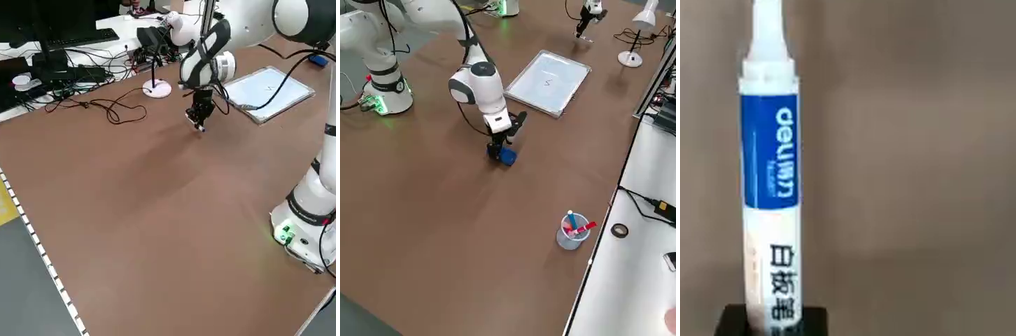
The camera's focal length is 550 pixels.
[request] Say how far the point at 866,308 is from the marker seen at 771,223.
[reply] ~5.6 cm
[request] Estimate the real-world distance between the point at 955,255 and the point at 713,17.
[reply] ~9.8 cm
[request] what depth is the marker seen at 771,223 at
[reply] ~12.9 cm
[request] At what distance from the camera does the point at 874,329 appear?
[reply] ~17.2 cm
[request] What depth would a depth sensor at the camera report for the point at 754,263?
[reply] ~13.1 cm
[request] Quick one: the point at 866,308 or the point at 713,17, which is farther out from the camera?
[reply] the point at 866,308
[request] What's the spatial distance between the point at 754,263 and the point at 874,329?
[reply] ~5.8 cm
